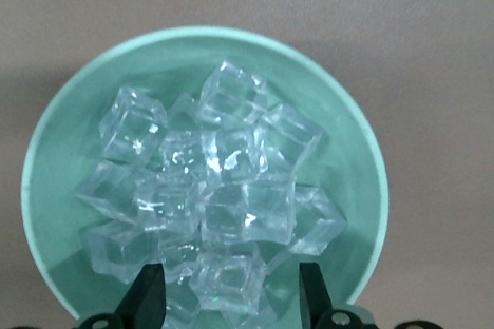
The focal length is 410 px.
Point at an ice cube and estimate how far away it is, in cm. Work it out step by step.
Pixel: (120, 246)
Edge pixels: (91, 261), (156, 240)
Size in pixels = √((156 - 91)² + (261 - 240)²) = 68 px
Actual size ≈ 2.8 cm
Depth = focal length · actual size / size in pixels = 410 · 2.8 / 68 = 16.9 cm
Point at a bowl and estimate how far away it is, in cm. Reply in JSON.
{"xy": [169, 61], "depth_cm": 15.3}
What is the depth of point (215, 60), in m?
0.157
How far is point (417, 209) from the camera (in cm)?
20.6
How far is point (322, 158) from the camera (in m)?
0.162
